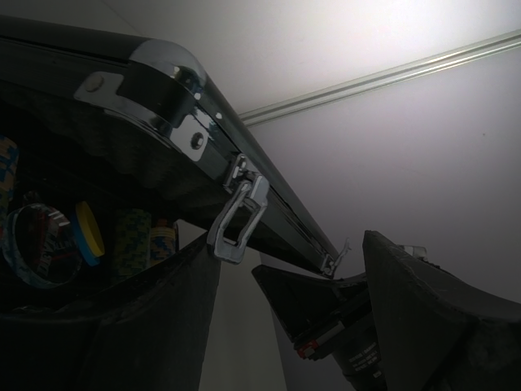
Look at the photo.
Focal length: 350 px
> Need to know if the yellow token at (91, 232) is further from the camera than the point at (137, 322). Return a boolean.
true
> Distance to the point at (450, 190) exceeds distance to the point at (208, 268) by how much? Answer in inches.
roughly 24.2 in
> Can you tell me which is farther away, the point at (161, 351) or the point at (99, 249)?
the point at (99, 249)
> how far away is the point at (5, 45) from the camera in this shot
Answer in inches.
roughly 6.0 in
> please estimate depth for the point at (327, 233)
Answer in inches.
roughly 32.1 in
